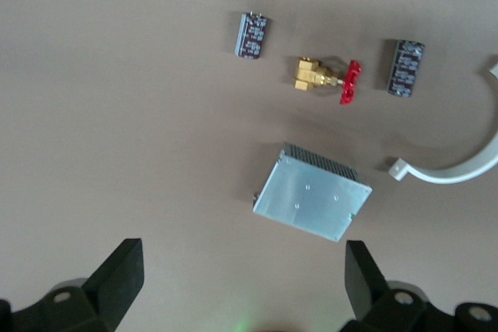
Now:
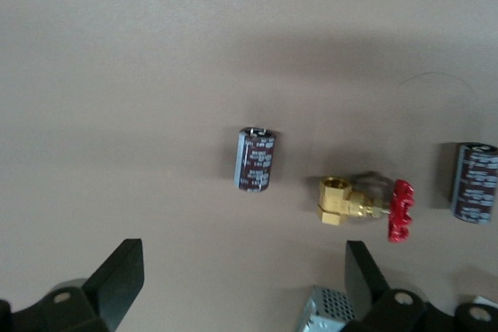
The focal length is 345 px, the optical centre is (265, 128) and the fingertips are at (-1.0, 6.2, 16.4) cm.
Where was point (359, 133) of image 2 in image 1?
[328, 25]
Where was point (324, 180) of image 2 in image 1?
[300, 57]
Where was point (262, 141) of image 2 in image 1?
[258, 20]
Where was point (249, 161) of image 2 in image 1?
[248, 34]
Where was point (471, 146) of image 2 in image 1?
[405, 41]
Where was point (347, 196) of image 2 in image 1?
[314, 69]
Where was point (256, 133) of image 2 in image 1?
[254, 15]
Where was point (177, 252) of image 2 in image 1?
[185, 108]
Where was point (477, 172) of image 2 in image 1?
[405, 58]
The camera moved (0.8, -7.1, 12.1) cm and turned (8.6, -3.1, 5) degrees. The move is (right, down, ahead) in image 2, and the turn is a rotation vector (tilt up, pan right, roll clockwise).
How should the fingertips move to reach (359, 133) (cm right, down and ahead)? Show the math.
Match in image 1: (328, 25)
Lens distortion: small
Corrected for the turn = (328, 25) rotated by (-8.6, 3.1, -5) degrees = (338, 73)
Parallax in y = 73 - 133 = -60 px
Pixels from centre = 73 - 128 = -55 px
Depth = (focal length · move down - pixels from centre · move ahead) / parallax = (345 · (-7.1) - (-55) · 12.1) / (-60) = (-2449.5 - (-665.5)) / (-60) = -1784 / (-60) = 29.7 cm
Right of the camera = (x - centre x) · depth / focal length = (359 - 265) · 29.7 / 345 = 8.1 cm
Down from the camera = (y - centre y) · depth / focal length = (133 - 128) · 29.7 / 345 = 0.4 cm
Offset = (right, down, depth) - fingertips = (8.1, 0.4, 29.7) - (-1.0, 6.2, 16.4) = (9.1, -5.8, 13.3) cm
Would closing now pinch that exact spot? no
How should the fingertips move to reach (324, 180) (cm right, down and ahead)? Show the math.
Match in image 1: (300, 57)
Lens distortion: small
Corrected for the turn = (300, 57) rotated by (-8.6, 3.1, -5) degrees = (314, 106)
Parallax in y = 106 - 180 = -74 px
Pixels from centre = 106 - 128 = -22 px
Depth = (focal length · move down - pixels from centre · move ahead) / parallax = (345 · (-7.1) - (-22) · 12.1) / (-74) = (-2449.5 - (-266.2)) / (-74) = -2183.3 / (-74) = 29.5 cm
Right of the camera = (x - centre x) · depth / focal length = (324 - 265) · 29.5 / 345 = 5.0 cm
Down from the camera = (y - centre y) · depth / focal length = (180 - 128) · 29.5 / 345 = 4.4 cm
Offset = (right, down, depth) - fingertips = (5.0, 4.4, 29.5) - (-1.0, 6.2, 16.4) = (6.0, -1.8, 13.1) cm
Would closing now pinch that exact spot? no
